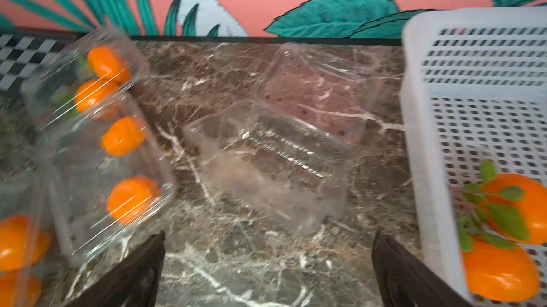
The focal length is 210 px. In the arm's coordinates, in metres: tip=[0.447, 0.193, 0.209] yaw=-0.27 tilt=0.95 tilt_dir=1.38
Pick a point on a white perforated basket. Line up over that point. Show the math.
White perforated basket: pixel (486, 100)
Going straight down, the gripper lands at: (285, 243)
Offset right in the image ≈ 0.300 m
Offset up in the image ≈ 0.176 m
Image right, in the arm's axes = (cos(yaw), sin(yaw)) = (cos(-0.27), sin(-0.27)) = (0.964, -0.267)
Image up, in the arm's axes = (-sin(yaw), cos(yaw)) = (0.267, 0.964)
Move = offset right × image right + offset up × image up = 0.300 × (0.964, -0.267) + 0.176 × (0.267, 0.964) = (0.336, 0.090) m
Goal = tip + move = (0.447, 0.193) + (0.336, 0.090) = (0.783, 0.283) m
Distance to move = √(0.336² + 0.090²) = 0.348 m
Lined up already (within 0.02 m)? 0.348 ≥ 0.02, so no
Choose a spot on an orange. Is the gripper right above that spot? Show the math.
Orange: pixel (134, 193)
Going straight down, the gripper lands at: (285, 243)
Offset right in the image ≈ -0.185 m
Offset up in the image ≈ 0.050 m
Image right, in the arm's axes = (cos(yaw), sin(yaw)) = (cos(-0.27), sin(-0.27)) = (0.964, -0.267)
Image up, in the arm's axes = (-sin(yaw), cos(yaw)) = (0.267, 0.964)
Move = offset right × image right + offset up × image up = -0.185 × (0.964, -0.267) + 0.050 × (0.267, 0.964) = (-0.165, 0.098) m
Goal = tip + move = (0.447, 0.193) + (-0.165, 0.098) = (0.282, 0.291) m
Distance to move = √((-0.165)² + 0.098²) = 0.192 m
Lined up (within 0.02 m)? 0.192 ≥ 0.02, so no
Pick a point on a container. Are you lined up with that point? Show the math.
Container: pixel (87, 174)
Going straight down, the gripper lands at: (285, 243)
Offset right in the image ≈ -0.309 m
Offset up in the image ≈ 0.089 m
Image right, in the arm's axes = (cos(yaw), sin(yaw)) = (cos(-0.27), sin(-0.27)) = (0.964, -0.267)
Image up, in the arm's axes = (-sin(yaw), cos(yaw)) = (0.267, 0.964)
Move = offset right × image right + offset up × image up = -0.309 × (0.964, -0.267) + 0.089 × (0.267, 0.964) = (-0.274, 0.168) m
Goal = tip + move = (0.447, 0.193) + (-0.274, 0.168) = (0.173, 0.361) m
Distance to move = √((-0.274)² + 0.168²) = 0.321 m
Lined up (within 0.02 m)? 0.321 ≥ 0.02, so no
